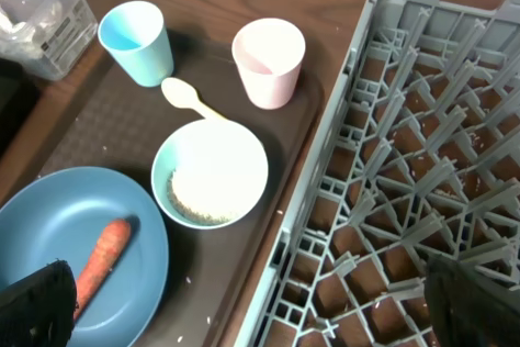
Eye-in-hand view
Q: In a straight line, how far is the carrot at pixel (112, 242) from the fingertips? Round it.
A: Approximately 30 cm
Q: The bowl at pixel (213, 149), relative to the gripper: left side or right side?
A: Left
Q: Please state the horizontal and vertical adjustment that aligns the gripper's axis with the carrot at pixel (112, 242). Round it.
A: 13 cm to the left; 16 cm down
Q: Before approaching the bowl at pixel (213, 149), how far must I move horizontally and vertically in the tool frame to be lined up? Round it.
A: 3 cm to the left; 9 cm down
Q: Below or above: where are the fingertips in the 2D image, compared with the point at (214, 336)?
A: Above
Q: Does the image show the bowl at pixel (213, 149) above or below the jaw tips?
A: Above
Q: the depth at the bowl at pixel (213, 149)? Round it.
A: Approximately 40 cm
